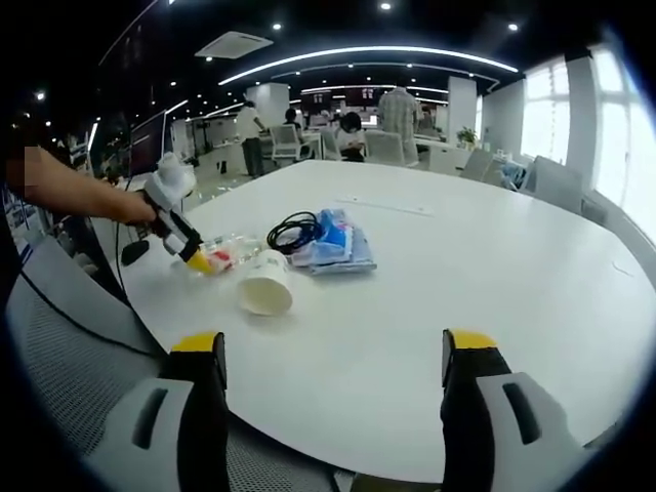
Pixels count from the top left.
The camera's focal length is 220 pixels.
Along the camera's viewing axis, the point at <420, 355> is 215mm out.
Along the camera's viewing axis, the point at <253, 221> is 529mm out.
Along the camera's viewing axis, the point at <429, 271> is 348mm out.
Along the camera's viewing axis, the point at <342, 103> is 3010mm out.
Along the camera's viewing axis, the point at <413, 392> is 175mm out.
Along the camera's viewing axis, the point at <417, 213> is 554mm out.
